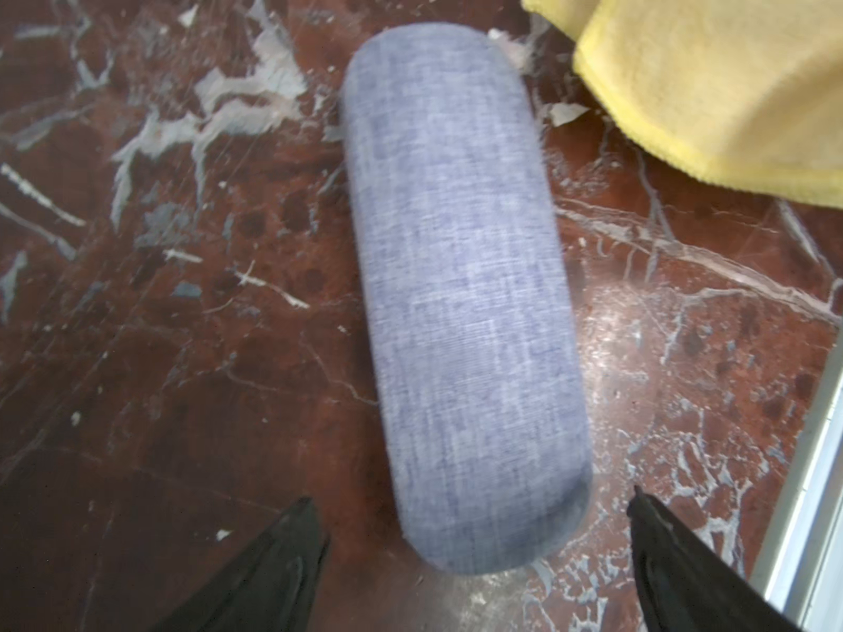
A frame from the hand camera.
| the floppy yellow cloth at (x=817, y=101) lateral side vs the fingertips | right |
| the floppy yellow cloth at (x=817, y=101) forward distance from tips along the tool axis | 49 millimetres |
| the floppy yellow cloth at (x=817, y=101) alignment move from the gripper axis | right 95 millimetres; up 93 millimetres |
